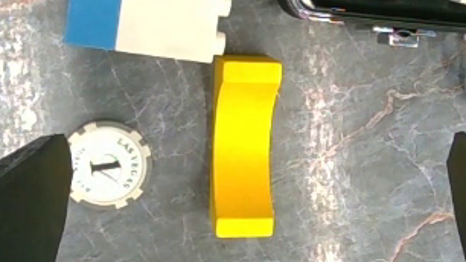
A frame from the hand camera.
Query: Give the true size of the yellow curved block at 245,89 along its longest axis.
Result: roughly 76 mm
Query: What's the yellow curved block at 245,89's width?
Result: roughly 24 mm
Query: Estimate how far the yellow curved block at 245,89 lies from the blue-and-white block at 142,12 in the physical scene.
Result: roughly 55 mm
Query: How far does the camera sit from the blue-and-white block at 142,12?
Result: roughly 253 mm
